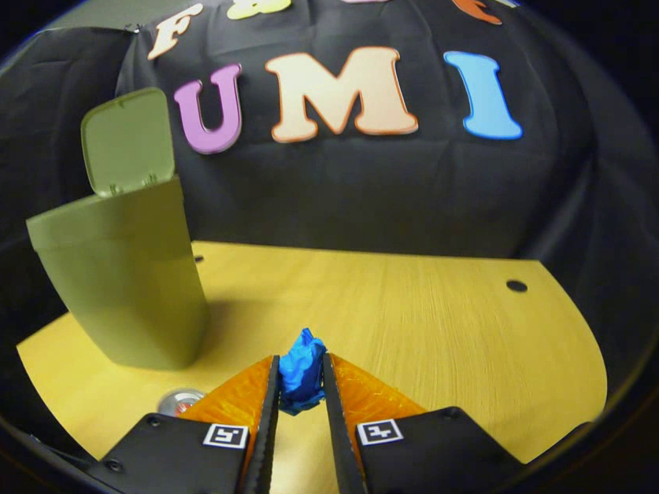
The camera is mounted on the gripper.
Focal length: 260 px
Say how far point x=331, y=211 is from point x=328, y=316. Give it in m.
That's roughly 0.329 meters.
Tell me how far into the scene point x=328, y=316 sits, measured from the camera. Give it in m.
I'd say 0.436 meters.
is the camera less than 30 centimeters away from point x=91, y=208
yes
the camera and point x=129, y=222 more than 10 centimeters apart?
yes
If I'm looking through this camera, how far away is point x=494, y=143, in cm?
That's 46.8 centimeters.
